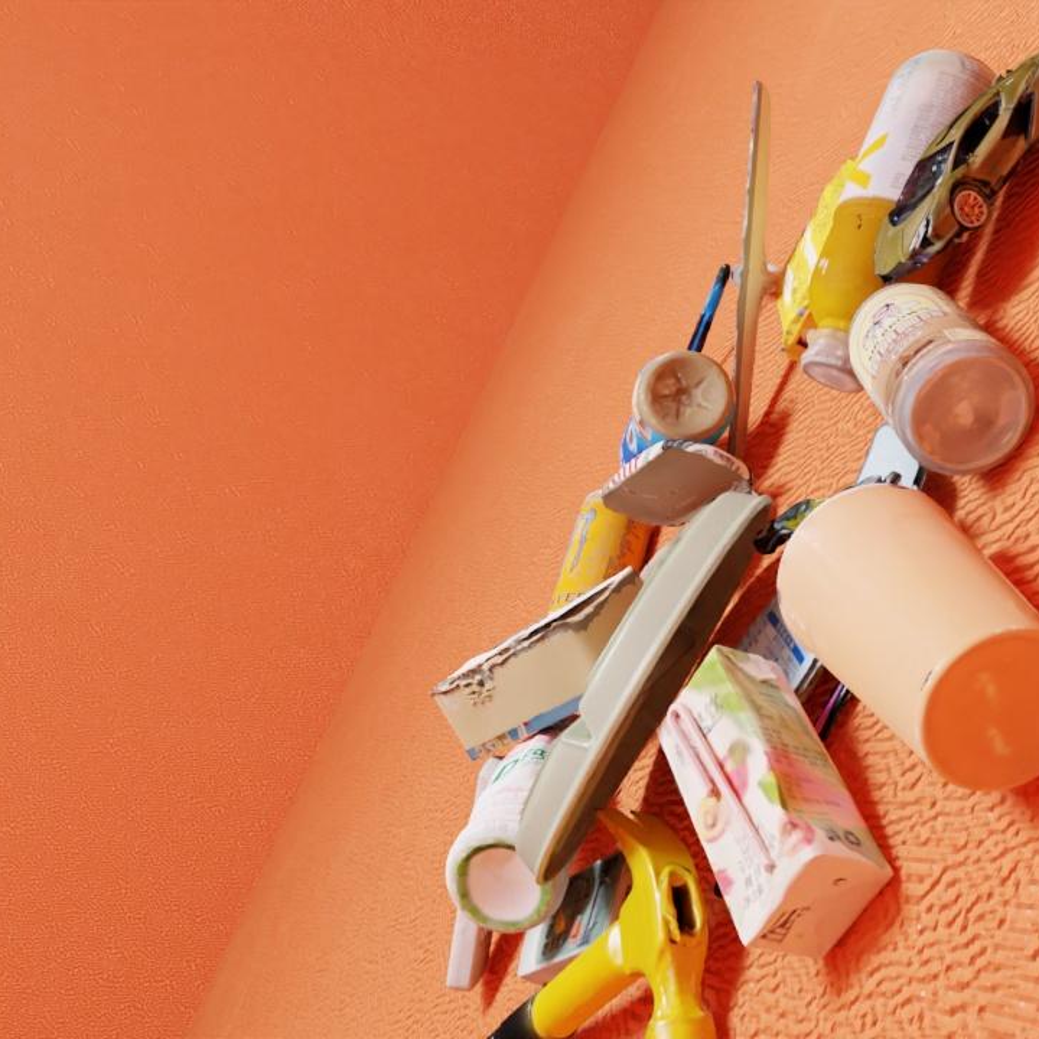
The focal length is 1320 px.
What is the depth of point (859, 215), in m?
0.679
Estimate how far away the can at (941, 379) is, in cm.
59.0
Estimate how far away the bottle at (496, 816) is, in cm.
81.1
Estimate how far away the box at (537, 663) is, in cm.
85.8
